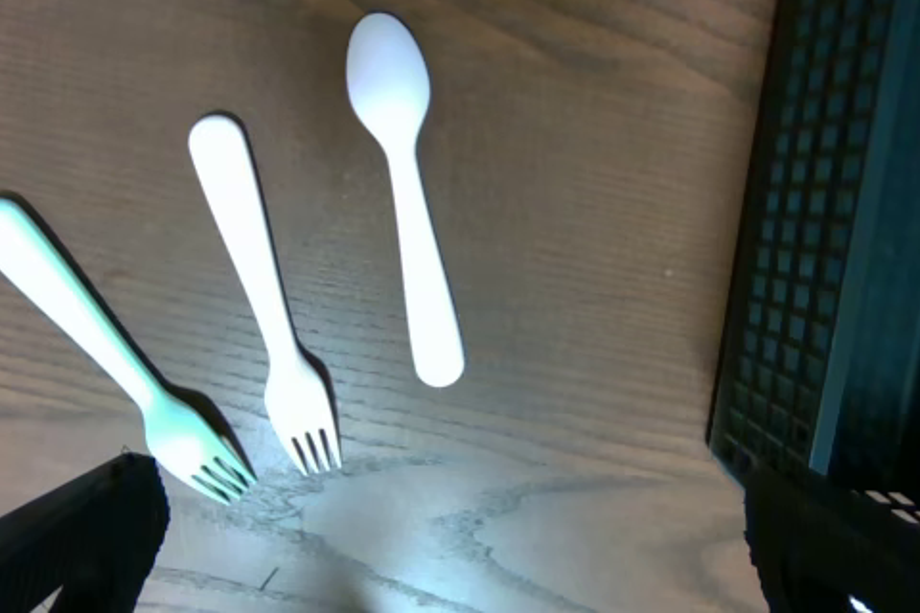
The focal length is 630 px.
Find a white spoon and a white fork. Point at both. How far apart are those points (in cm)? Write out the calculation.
White spoon: pixel (388, 73), depth ≈ 25.7 cm
White fork: pixel (298, 401), depth ≈ 27.1 cm
Offset across the image ≈ 14.4 cm
Depth offset = 27.1 − 25.7 = 1.4 cm
Straight-line distance = √(offset across the image² + depth offset²) = √(14.4² + 1.4²) = 14.5 cm
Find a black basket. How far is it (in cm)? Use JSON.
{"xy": [886, 366], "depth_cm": 30.0}
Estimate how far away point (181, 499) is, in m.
0.275
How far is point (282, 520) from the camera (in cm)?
28.1
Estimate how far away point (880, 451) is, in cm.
30.4
